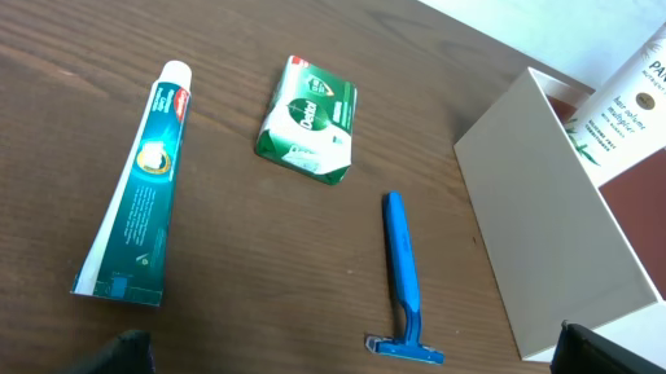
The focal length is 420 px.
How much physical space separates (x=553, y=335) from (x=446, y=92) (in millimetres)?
272

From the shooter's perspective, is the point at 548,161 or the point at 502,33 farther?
the point at 502,33

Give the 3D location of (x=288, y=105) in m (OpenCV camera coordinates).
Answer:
(-0.028, -0.051, 0.265)

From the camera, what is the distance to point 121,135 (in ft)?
0.764

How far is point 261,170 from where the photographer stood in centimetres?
26.1

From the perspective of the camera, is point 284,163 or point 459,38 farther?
point 459,38

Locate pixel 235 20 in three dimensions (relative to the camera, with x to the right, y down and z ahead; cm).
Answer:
(-7.9, -13.6, 34.8)

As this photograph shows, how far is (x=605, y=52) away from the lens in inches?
25.03

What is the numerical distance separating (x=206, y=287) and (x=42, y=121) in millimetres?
121

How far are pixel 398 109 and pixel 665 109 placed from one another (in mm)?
192

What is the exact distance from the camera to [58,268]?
7.01 inches

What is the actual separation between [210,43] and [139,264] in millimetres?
192

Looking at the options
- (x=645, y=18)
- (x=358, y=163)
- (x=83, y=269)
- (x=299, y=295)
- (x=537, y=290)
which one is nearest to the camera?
(x=83, y=269)

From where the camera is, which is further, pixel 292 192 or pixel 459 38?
pixel 459 38

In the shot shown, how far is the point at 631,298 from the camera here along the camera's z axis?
0.202m

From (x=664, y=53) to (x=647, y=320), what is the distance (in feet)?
0.533

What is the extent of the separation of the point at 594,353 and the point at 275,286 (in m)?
0.161

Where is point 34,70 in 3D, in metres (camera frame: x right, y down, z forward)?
(-0.163, -0.063, 0.235)

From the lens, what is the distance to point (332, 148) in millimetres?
260

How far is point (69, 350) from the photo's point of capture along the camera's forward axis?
0.162m

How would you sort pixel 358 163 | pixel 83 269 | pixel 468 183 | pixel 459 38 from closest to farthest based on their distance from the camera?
pixel 83 269 → pixel 358 163 → pixel 468 183 → pixel 459 38

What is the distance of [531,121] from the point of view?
294 millimetres

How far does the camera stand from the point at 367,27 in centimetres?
44.9
